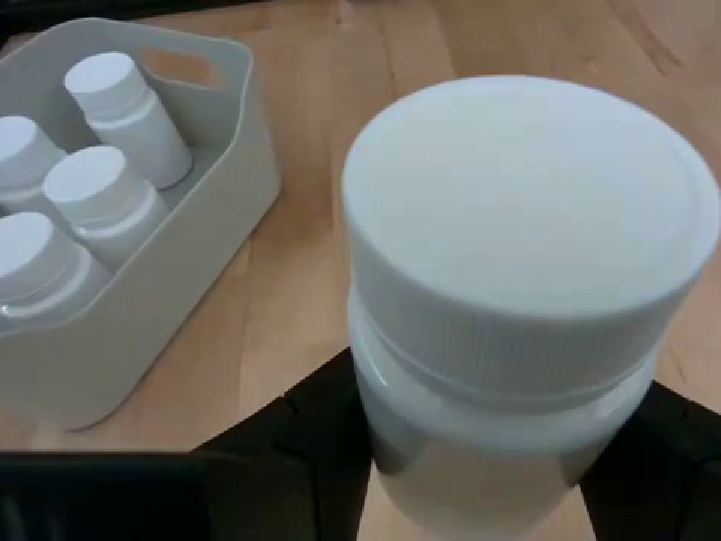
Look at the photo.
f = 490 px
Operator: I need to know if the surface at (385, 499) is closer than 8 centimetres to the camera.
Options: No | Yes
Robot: No
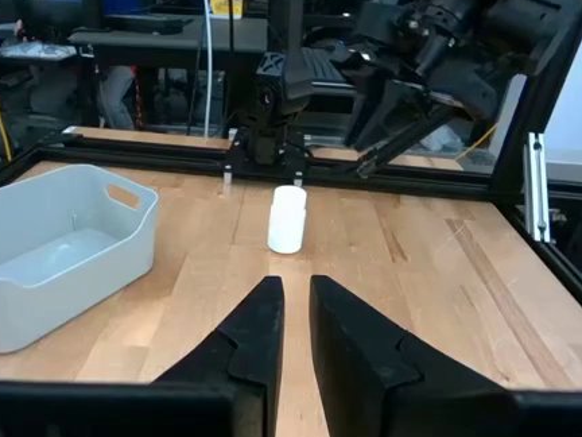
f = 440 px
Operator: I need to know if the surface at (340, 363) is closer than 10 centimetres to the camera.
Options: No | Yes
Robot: Yes
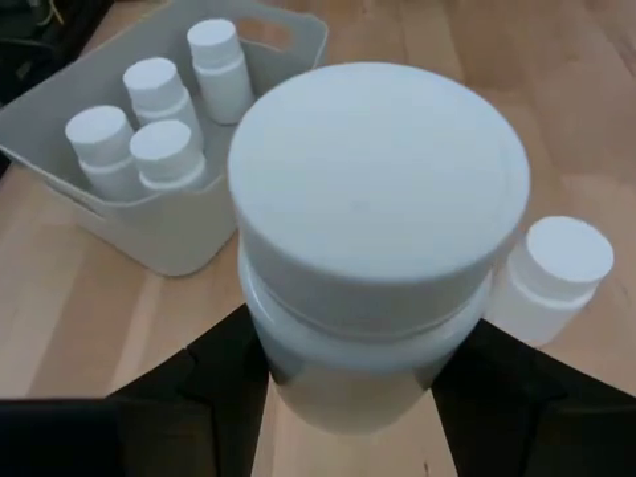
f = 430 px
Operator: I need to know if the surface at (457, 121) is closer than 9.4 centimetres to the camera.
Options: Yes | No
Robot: Yes
